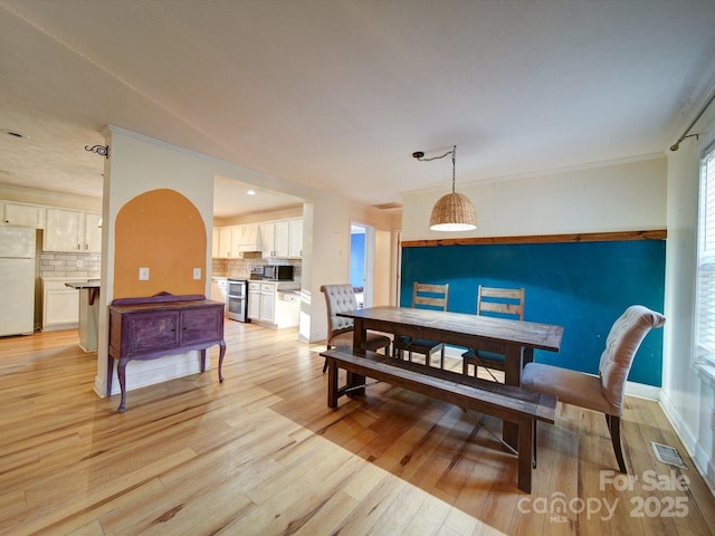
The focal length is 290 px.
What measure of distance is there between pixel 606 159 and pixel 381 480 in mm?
3629

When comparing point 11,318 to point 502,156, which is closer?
point 502,156

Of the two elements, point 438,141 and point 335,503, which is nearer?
point 335,503

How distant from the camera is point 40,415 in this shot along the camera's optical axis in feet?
7.36

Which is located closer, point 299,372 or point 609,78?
point 609,78

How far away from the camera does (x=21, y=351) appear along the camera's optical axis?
12.3 ft

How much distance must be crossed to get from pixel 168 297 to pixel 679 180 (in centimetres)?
480

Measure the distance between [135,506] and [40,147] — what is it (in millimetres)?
3663

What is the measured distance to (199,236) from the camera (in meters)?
3.18

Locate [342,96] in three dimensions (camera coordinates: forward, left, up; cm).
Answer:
(201, 10, 118)

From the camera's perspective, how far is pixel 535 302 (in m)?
3.43

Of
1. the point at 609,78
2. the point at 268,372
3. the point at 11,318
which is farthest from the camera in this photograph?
the point at 11,318

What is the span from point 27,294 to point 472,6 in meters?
6.48

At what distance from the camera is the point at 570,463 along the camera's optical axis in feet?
6.10

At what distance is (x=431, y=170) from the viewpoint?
3482 millimetres

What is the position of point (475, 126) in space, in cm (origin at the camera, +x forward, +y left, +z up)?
(240, -97, 116)

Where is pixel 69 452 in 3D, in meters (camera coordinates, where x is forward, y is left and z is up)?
(1.84, 1.81, -1.16)

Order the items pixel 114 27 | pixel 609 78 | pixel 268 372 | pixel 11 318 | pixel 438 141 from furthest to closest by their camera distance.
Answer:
pixel 11 318, pixel 268 372, pixel 438 141, pixel 609 78, pixel 114 27

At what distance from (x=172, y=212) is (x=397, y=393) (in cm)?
288

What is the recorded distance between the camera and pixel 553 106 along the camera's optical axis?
2080 millimetres

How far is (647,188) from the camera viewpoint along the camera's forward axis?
291 cm

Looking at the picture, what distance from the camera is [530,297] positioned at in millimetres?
3463

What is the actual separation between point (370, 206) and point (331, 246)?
1.29 m
